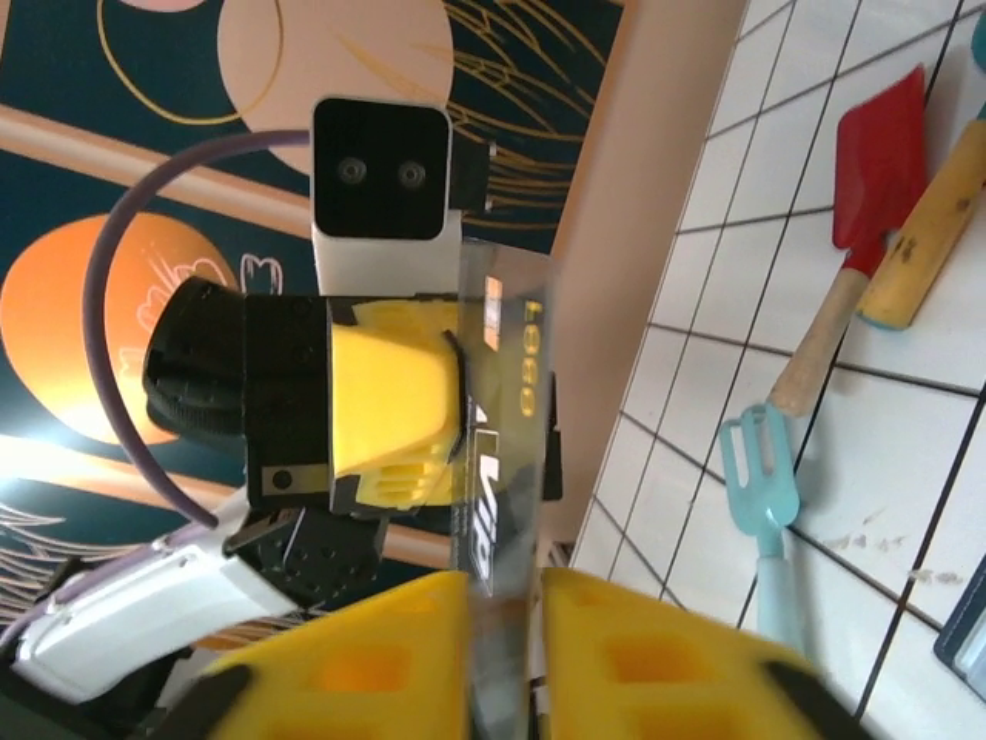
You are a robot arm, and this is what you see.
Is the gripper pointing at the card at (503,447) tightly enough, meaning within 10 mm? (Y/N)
N.
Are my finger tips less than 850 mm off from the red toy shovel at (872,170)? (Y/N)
Y.
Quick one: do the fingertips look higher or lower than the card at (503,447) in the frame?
Lower.
